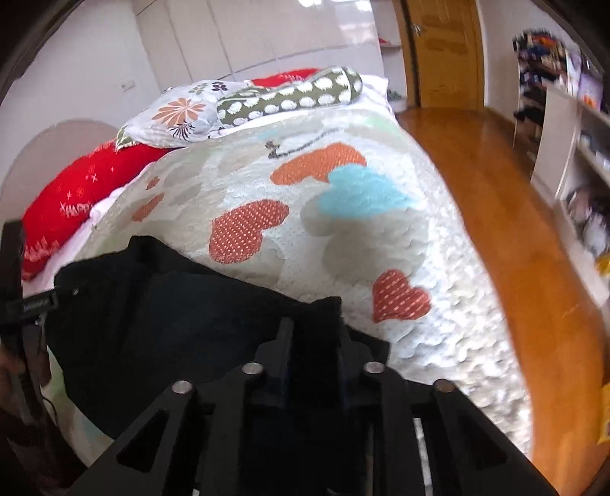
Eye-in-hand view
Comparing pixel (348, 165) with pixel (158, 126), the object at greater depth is pixel (158, 126).
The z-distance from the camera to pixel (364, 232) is 19.5cm.
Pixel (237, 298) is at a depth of 16.4cm.
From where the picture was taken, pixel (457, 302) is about 15.3cm away.
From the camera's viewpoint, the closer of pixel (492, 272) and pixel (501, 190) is pixel (492, 272).
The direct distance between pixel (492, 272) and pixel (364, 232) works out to 84.1cm.
